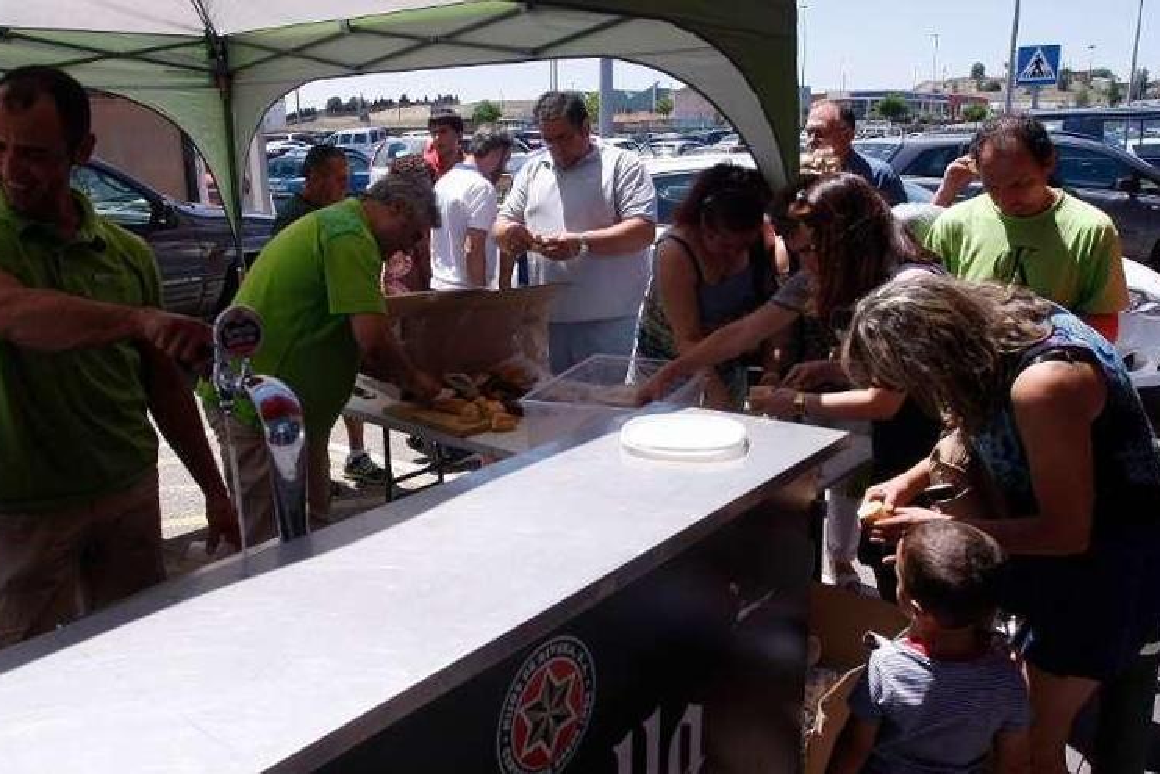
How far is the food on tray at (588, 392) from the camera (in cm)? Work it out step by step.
Edges: (540, 390), (636, 397)
True size ~ 25.5 cm
Apparent size = sqrt((636 - 540)**2 + (397 - 390)**2) = 96 px
Focal length ~ 1010 px
Distance from the camera = focal length * true size / apparent size = 1010 * 25.5 / 96 = 268.3 cm
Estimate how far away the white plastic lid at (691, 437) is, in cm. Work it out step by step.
Edges: (618, 436), (748, 436)
True size ~ 23.7 cm
Apparent size = 748 - 618 = 130 px
Distance from the camera = focal length * true size / apparent size = 1010 * 23.7 / 130 = 184.1 cm
